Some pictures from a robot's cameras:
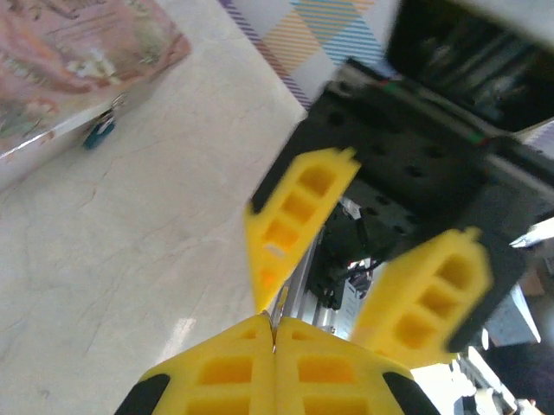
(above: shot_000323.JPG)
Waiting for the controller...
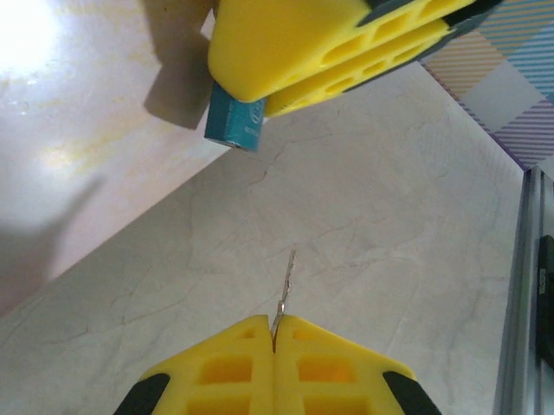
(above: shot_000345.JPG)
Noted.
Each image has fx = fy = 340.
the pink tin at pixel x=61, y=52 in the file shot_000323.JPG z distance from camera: 24.0 cm
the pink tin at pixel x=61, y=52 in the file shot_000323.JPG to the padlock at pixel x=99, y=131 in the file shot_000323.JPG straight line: 6.6 cm
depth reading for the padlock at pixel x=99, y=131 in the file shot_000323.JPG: 28.8 cm
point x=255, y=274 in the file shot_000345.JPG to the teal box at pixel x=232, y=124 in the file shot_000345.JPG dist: 13.0 cm
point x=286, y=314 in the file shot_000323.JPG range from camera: 42.6 cm
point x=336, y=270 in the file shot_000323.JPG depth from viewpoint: 52.2 cm
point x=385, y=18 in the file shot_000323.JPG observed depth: 60.1 cm
